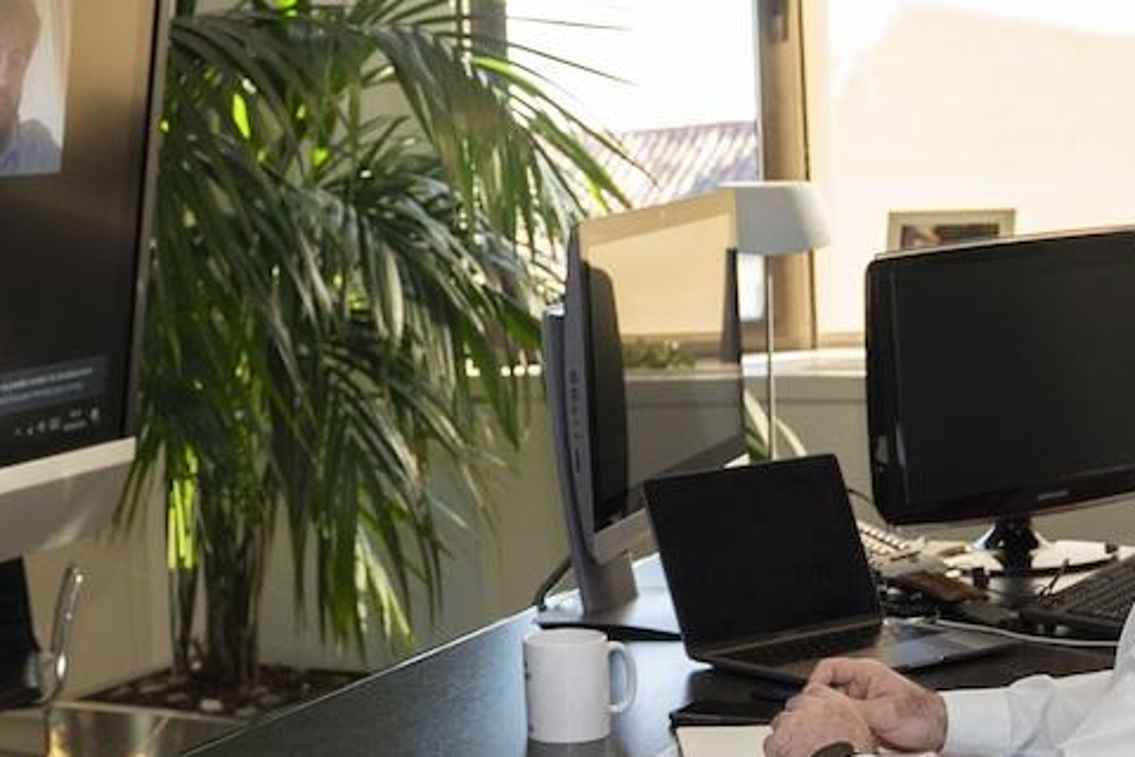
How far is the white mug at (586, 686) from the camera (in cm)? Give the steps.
Edge pixels: (579, 628), (579, 744)
Physical size ≈ 11.9 cm
Size in pixels = 744 − 628 = 116 px
Focal length ≈ 2430 px
Distance = focal length × physical size ÷ size in pixels = 2430 × 11.9 ÷ 116 = 249.3 cm
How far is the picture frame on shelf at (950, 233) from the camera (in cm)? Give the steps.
Edge pixels: (887, 232), (1015, 228)
Physical size ≈ 30.5 cm
Size in pixels = √((1015 − 887)² + (232 − 228)²) = 128 px
Distance = focal length × physical size ÷ size in pixels = 2430 × 30.5 ÷ 128 = 579.0 cm
